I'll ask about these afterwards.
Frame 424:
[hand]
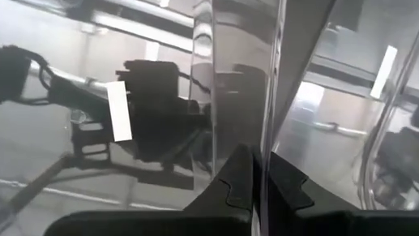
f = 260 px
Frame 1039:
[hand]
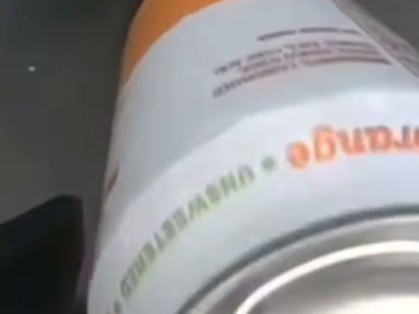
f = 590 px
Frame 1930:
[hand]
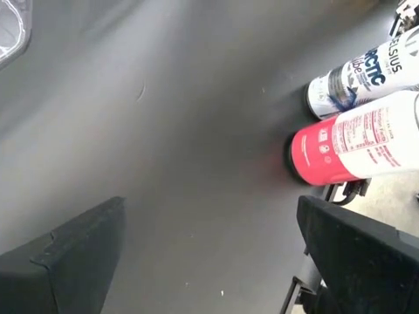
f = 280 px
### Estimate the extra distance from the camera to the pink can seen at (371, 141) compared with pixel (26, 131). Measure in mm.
roughly 37 millimeters

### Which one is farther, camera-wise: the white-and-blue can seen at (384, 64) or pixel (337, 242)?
the white-and-blue can seen at (384, 64)

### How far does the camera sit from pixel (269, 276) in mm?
roughly 282 millimeters

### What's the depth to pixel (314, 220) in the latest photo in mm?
roughly 99 millimeters

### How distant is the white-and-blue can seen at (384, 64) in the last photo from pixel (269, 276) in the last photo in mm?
roughly 224 millimeters

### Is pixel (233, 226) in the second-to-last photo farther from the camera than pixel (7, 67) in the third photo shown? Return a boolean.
false

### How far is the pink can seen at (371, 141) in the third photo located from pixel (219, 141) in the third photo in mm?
roughly 127 millimeters

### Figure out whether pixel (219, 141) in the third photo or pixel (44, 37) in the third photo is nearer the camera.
pixel (44, 37) in the third photo

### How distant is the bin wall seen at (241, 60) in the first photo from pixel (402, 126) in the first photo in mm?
roughly 141 millimeters

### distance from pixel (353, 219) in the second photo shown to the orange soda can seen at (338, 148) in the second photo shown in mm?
roughly 9 millimeters

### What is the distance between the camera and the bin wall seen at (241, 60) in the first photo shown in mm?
roughly 162 millimeters

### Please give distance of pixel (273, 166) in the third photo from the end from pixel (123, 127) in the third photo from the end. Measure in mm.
roughly 103 millimeters

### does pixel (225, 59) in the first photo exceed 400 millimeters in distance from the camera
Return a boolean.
false

